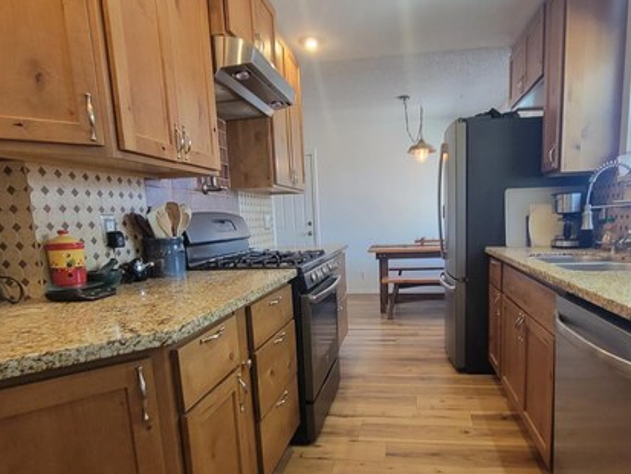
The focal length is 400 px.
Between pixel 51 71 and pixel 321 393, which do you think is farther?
pixel 321 393

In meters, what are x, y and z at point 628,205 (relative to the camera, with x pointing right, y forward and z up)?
(1.70, 2.05, 0.16)

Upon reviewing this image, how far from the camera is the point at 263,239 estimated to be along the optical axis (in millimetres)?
3588

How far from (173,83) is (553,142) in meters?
2.06

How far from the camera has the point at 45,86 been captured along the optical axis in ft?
4.11

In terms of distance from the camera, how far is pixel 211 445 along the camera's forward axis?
1.12 m

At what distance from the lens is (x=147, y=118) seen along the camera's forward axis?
4.98ft

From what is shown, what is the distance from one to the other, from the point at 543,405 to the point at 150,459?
1475 millimetres

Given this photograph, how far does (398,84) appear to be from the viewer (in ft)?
14.2

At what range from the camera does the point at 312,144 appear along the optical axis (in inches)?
237

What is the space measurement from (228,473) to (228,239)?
1555 millimetres

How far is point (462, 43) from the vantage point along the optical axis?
3155 mm

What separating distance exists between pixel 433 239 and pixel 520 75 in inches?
113

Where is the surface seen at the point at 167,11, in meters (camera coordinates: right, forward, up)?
(-0.53, 1.67, 0.81)

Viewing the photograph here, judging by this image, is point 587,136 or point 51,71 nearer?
point 51,71

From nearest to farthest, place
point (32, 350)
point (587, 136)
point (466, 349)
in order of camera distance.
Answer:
point (32, 350) < point (587, 136) < point (466, 349)

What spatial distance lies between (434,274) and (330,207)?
5.87ft

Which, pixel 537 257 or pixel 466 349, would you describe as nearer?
pixel 537 257

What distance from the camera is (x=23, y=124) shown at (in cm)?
121

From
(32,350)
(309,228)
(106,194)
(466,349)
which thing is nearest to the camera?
(32,350)

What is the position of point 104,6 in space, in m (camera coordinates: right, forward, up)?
(-0.61, 1.35, 0.66)

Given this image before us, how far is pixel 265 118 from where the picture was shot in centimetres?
280

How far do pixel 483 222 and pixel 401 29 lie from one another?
1.45 m
